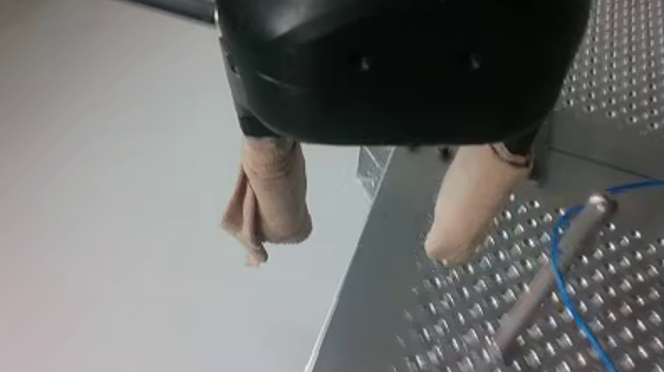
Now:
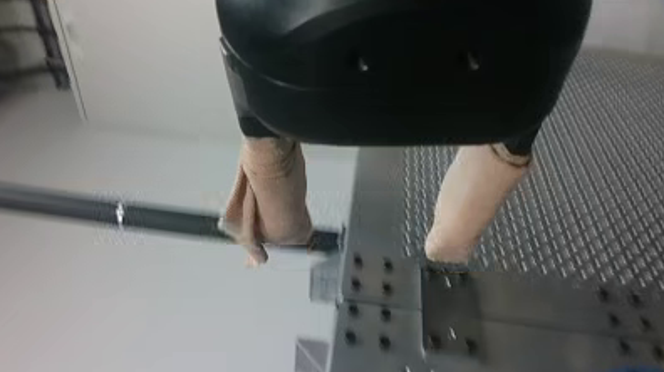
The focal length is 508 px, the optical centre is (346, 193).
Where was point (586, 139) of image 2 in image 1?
out of view
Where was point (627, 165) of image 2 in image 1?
out of view
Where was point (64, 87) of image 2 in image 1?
out of view
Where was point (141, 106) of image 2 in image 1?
out of view
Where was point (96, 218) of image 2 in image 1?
[196, 19]
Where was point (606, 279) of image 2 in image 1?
out of view
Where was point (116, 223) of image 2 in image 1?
[213, 26]
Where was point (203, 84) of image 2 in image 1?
out of view
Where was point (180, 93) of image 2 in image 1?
out of view
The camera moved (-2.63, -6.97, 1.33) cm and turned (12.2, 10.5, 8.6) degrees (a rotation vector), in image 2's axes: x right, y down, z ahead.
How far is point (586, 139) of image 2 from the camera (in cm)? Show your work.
Same point in image 1: out of view, so can't triangulate
Depth by eye ≈ 73.8 cm
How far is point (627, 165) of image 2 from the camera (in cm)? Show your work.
Same point in image 1: out of view, so can't triangulate
Depth by eye ≈ 69.6 cm
